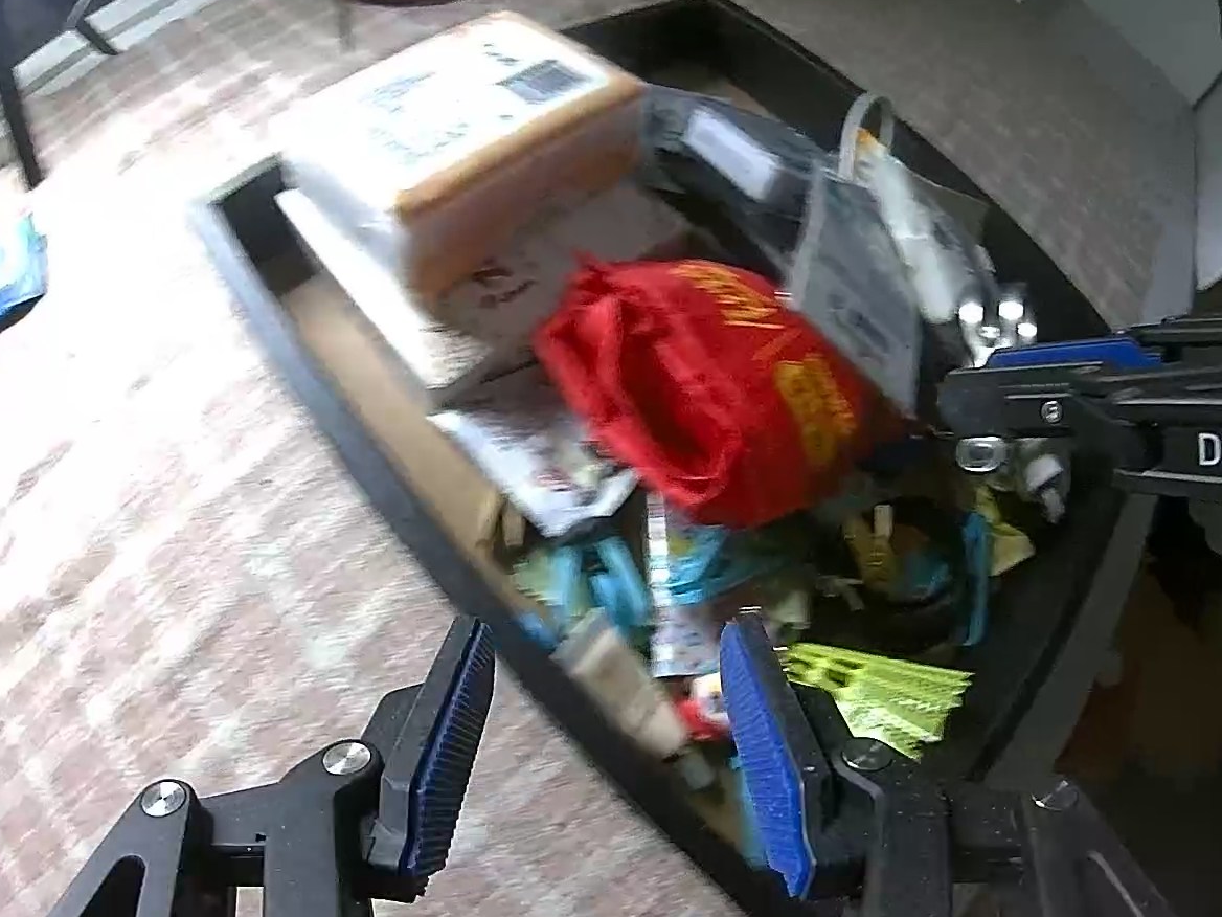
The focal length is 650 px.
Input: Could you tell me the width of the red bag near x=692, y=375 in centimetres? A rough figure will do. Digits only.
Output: 10
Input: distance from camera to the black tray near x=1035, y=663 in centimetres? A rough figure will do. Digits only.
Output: 18
